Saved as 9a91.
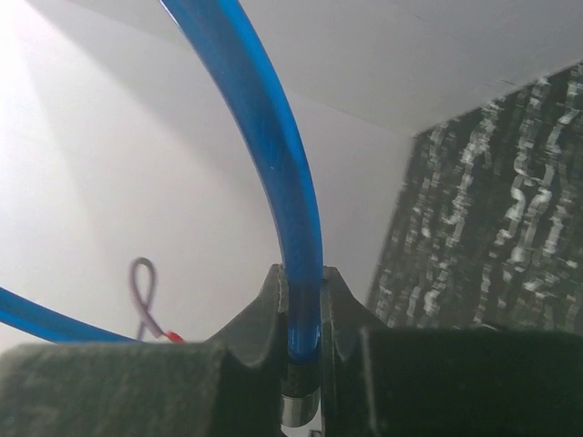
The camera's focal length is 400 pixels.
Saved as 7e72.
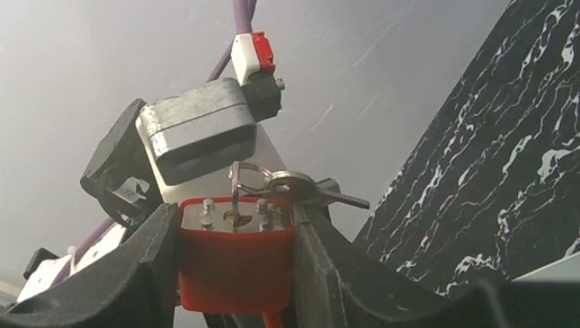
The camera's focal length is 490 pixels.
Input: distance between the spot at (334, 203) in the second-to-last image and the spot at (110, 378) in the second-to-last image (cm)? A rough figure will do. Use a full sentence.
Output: Measured point to point, the spot at (334, 203) in the second-to-last image and the spot at (110, 378) in the second-to-last image are 90 cm apart.
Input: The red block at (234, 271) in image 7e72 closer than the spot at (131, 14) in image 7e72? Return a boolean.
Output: True
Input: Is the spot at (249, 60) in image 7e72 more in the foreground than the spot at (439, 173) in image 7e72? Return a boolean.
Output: True
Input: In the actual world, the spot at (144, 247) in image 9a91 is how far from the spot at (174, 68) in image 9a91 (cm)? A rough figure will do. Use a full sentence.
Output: A straight line from the spot at (144, 247) in image 9a91 to the spot at (174, 68) in image 9a91 would be 40 cm long.
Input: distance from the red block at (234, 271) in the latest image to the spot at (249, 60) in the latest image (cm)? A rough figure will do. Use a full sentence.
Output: The distance separating the red block at (234, 271) in the latest image and the spot at (249, 60) in the latest image is roughly 9 cm.
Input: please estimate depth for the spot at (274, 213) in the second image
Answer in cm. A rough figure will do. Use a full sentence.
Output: The scene depth at the spot at (274, 213) in the second image is 14 cm.
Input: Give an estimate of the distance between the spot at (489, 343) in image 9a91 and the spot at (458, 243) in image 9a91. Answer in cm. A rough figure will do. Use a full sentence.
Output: Measured point to point, the spot at (489, 343) in image 9a91 and the spot at (458, 243) in image 9a91 are 62 cm apart.
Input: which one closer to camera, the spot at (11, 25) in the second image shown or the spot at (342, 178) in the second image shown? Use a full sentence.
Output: Of the spot at (11, 25) in the second image shown and the spot at (342, 178) in the second image shown, the shallower in depth is the spot at (11, 25) in the second image shown.
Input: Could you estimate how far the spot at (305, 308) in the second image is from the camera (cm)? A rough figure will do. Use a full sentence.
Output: From where the picture was taken, the spot at (305, 308) in the second image is about 11 cm away.
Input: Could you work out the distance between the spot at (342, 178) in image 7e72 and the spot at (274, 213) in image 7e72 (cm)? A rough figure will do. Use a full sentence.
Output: Between the spot at (342, 178) in image 7e72 and the spot at (274, 213) in image 7e72, the distance is 75 cm.
